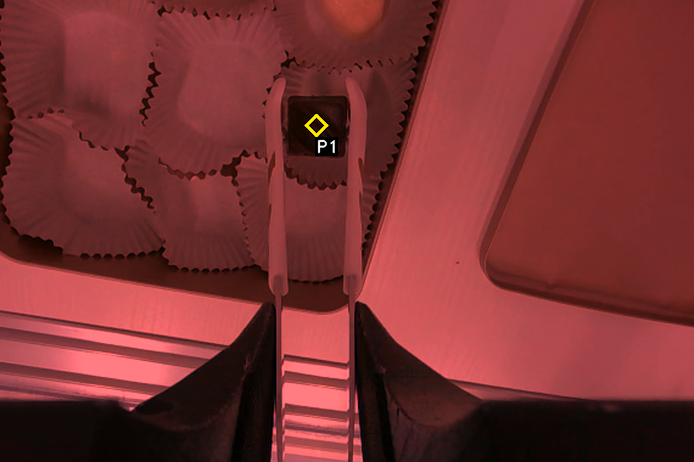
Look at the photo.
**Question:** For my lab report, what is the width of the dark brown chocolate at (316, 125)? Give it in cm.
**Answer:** 2.5cm

